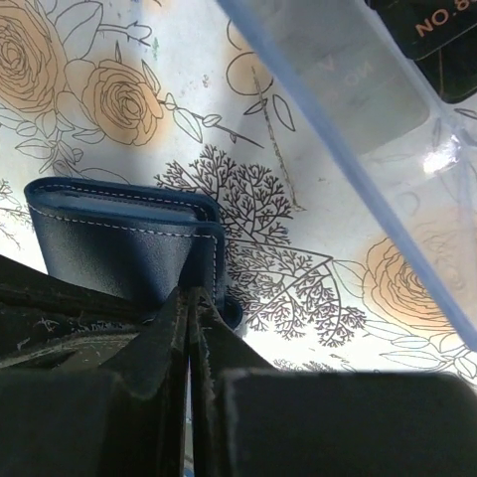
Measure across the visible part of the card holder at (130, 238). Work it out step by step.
Physical size ≈ 7.1 cm
Opposite edges: (34, 225), (223, 261)
Size in pixels = √((223 - 34)² + (261 - 225)²) = 192 px
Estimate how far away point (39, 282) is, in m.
0.122
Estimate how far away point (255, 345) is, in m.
0.170
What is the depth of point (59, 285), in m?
0.129
